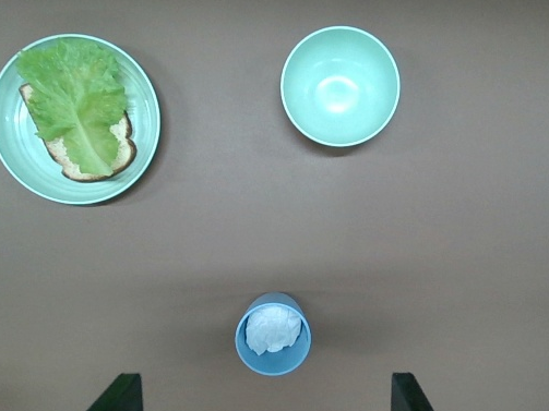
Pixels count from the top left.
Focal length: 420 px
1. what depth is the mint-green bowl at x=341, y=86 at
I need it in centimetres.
52cm
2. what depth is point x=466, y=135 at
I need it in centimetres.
53cm
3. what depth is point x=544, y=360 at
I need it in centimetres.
53cm
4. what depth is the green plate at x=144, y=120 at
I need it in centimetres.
52cm
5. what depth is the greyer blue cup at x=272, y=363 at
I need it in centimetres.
47cm
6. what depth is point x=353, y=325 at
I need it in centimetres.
54cm
